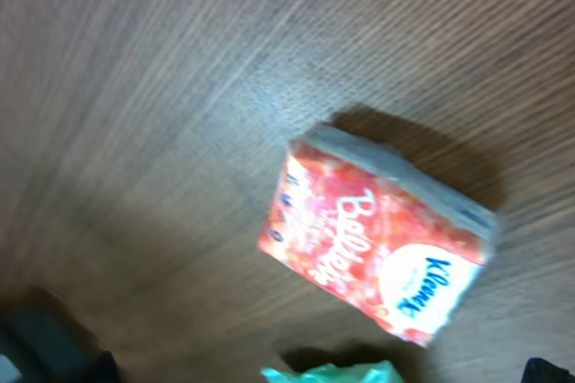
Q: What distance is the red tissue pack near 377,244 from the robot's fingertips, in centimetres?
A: About 5.4 centimetres.
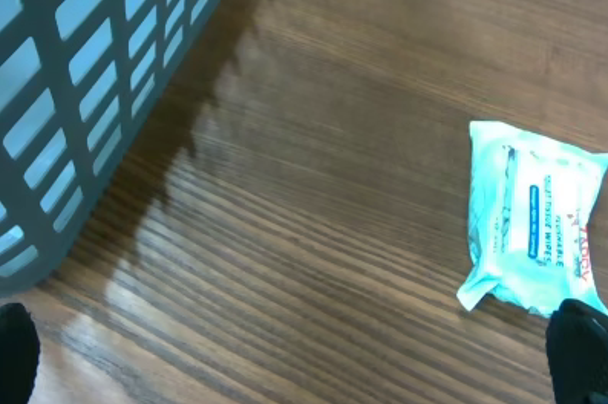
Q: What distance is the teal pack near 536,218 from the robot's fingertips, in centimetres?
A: About 20.6 centimetres.
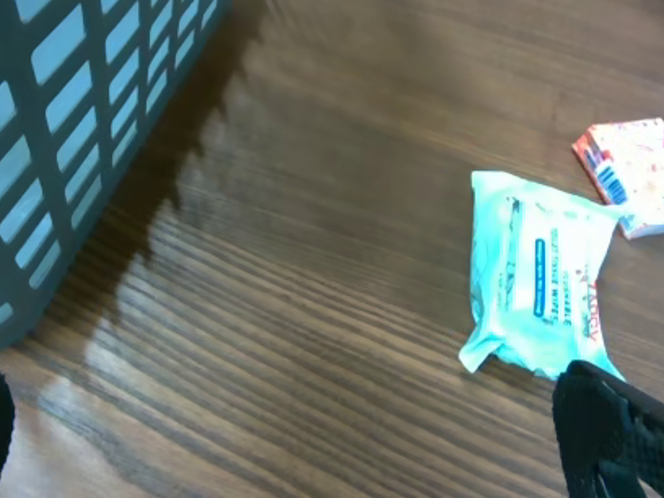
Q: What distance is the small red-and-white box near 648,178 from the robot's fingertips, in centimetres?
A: About 31.7 centimetres.
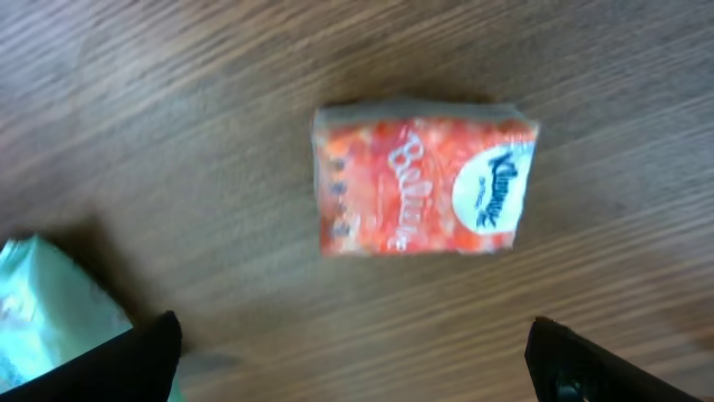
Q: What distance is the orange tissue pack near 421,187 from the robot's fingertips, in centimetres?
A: About 5.3 centimetres.
